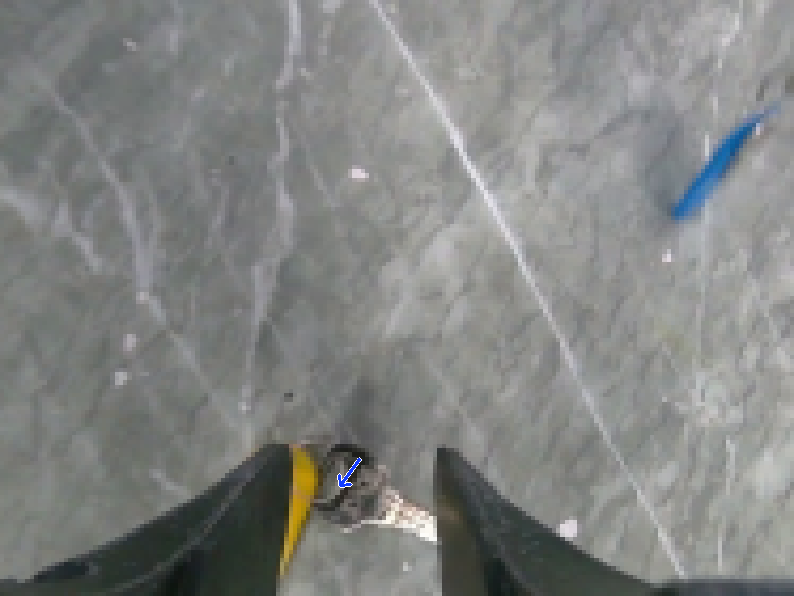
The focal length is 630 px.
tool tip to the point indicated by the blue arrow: 0.04 m
